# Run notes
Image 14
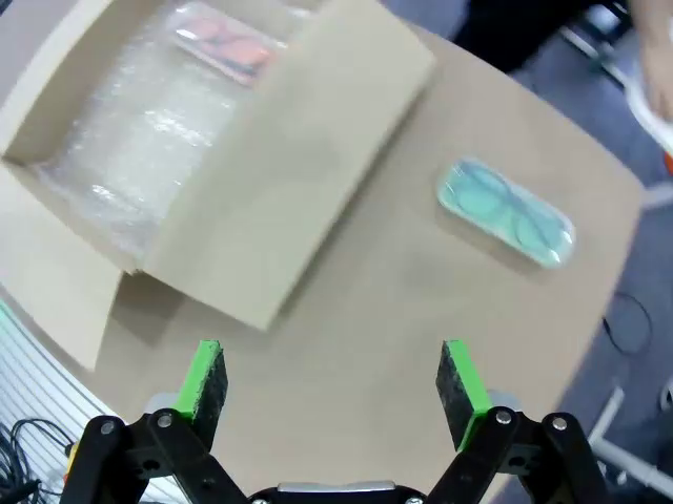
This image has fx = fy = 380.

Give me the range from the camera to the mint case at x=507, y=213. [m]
0.361
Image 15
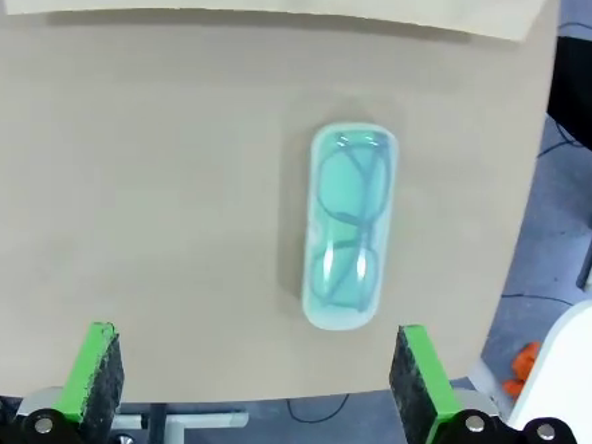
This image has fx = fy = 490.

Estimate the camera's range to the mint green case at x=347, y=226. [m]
0.339
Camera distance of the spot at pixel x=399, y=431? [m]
1.762
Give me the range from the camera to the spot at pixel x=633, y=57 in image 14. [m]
1.321
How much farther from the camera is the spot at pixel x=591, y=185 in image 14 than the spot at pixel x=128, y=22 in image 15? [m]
0.104
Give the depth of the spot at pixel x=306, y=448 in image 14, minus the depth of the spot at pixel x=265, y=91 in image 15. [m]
0.053
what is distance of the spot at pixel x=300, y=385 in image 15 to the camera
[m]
0.431
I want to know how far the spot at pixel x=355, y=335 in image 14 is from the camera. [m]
0.380
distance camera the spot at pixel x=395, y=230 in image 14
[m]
0.386
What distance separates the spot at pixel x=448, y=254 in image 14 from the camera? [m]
0.384
